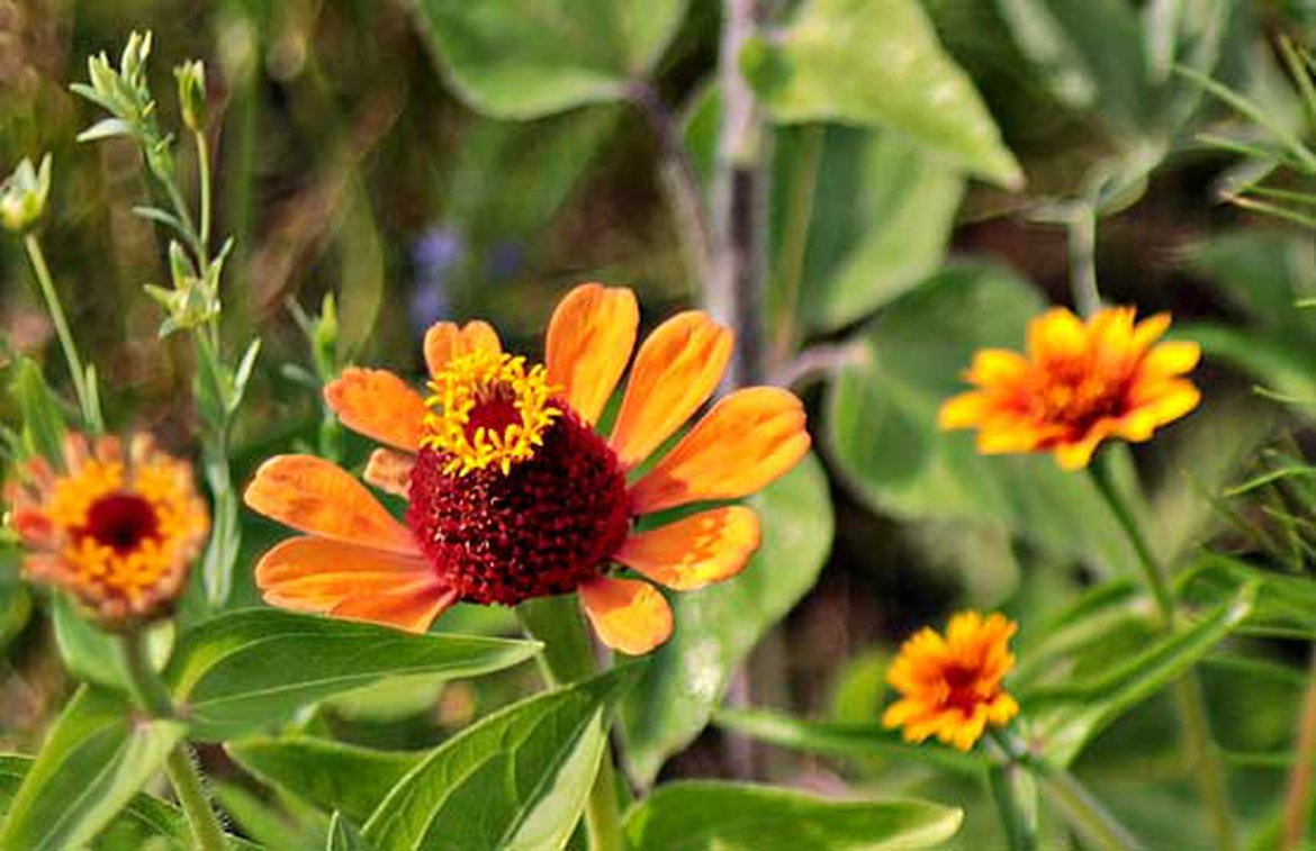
depth of the flower disc florets at (523, 517)	32.7 cm
camera-to-orange zinnia flower at (534, 478) distance	33.0 cm
the green leaf at (307, 664) camera range	30.4 cm
the green stem at (64, 335) depth estimate	33.0 cm
real distance the orange zinnia flower at (534, 478) to the green stem at (64, 335)	5.2 cm
